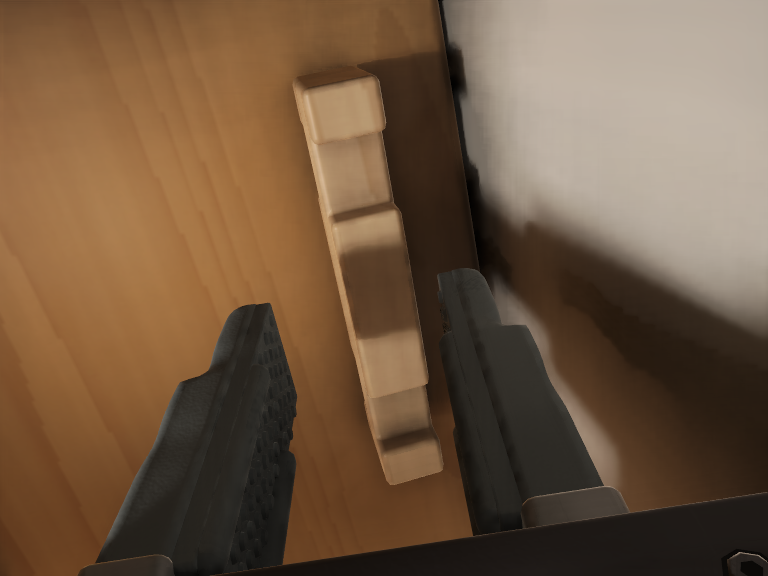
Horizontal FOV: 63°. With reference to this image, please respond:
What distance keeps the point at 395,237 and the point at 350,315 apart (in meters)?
0.027

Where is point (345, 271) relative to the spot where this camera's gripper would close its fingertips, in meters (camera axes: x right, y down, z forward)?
(-0.006, -0.017, 0.023)

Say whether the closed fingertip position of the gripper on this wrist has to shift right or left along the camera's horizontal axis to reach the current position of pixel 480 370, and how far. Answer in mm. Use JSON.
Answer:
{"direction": "right", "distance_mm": 21}

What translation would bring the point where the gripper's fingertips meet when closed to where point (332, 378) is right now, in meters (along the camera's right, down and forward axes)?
(-0.014, 0.021, 0.076)

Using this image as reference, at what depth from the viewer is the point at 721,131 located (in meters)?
0.087

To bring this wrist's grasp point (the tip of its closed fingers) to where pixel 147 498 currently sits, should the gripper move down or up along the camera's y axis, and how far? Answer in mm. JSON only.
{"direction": "down", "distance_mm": 19}

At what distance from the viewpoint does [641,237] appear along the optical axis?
115 millimetres

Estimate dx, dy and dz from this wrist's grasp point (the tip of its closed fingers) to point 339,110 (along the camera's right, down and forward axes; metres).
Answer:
(-0.006, -0.057, 0.005)

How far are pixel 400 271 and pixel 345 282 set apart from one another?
1.6 centimetres

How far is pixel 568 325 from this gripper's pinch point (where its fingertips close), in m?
0.053

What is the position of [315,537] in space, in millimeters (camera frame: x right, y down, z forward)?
(-28, 102, 257)

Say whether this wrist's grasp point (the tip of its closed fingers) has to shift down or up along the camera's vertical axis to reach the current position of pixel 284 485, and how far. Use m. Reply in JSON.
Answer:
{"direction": "down", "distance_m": 0.027}

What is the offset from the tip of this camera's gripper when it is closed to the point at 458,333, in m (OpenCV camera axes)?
(0.019, -0.003, -0.033)

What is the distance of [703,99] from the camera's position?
0.292ft

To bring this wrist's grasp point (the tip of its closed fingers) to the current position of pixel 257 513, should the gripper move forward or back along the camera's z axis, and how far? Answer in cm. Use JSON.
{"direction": "back", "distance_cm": 4.4}

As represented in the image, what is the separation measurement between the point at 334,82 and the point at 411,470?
4.92 inches

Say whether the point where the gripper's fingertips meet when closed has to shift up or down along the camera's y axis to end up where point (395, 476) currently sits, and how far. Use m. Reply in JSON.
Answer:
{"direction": "down", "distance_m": 0.050}

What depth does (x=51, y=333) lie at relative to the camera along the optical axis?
20.1cm

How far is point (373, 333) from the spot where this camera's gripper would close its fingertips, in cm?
3.2

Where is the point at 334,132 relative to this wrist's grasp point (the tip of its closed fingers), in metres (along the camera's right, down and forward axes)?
(-0.008, -0.052, 0.007)
